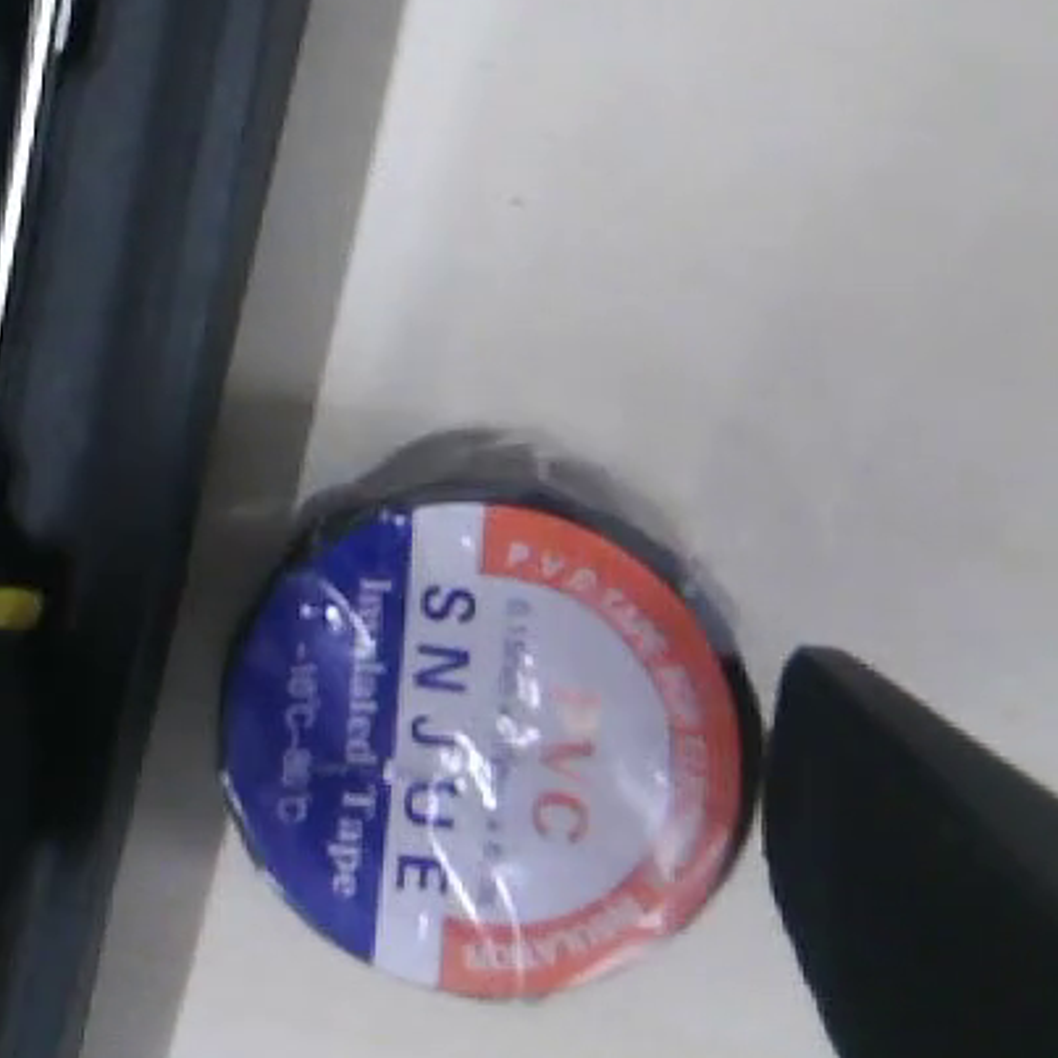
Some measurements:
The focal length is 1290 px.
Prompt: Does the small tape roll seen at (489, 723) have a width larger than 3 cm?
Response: yes

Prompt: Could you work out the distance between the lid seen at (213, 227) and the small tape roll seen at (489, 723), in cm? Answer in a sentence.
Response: The vector from the lid seen at (213, 227) to the small tape roll seen at (489, 723) has a length of 5.0 cm.

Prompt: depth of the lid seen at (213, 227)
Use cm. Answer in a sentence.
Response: Measured from the camera, the lid seen at (213, 227) is 10.7 cm away.

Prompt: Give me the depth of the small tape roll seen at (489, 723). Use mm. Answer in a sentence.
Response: The range from the camera to the small tape roll seen at (489, 723) is 117 mm.

